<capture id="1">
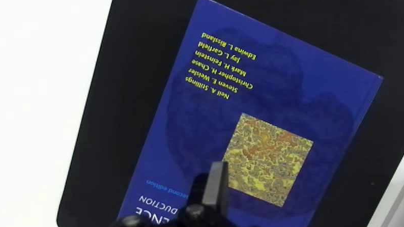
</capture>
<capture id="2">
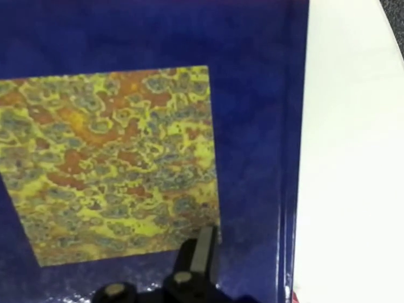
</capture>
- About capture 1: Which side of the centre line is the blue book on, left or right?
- right
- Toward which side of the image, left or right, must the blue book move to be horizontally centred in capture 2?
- right
